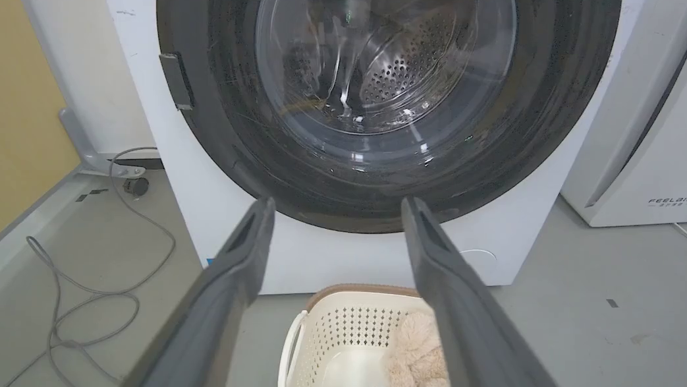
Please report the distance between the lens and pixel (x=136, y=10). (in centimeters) I'd estimate 33.7 cm.
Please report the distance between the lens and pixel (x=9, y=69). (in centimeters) I'd estimate 72.6 cm.
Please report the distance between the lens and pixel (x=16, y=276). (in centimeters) I'd estimate 73.8 cm.
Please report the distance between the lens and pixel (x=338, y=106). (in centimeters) I'd estimate 45.9 cm.
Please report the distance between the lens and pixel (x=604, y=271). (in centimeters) I'd estimate 72.2 cm.
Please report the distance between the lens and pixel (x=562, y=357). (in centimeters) I'd estimate 57.4 cm.
